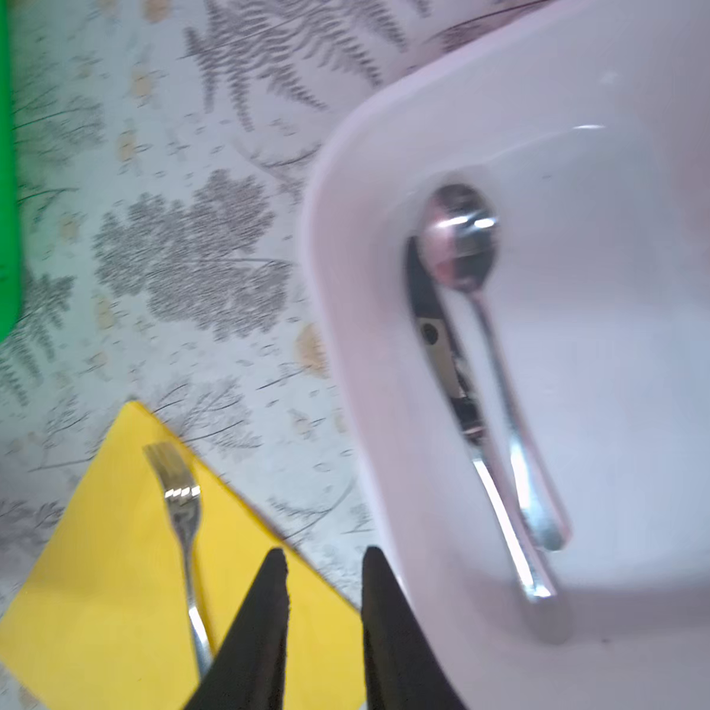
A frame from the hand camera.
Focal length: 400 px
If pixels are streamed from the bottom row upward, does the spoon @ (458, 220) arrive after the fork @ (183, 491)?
yes
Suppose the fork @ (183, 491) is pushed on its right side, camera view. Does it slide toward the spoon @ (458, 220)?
no
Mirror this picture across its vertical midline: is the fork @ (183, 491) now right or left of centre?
right
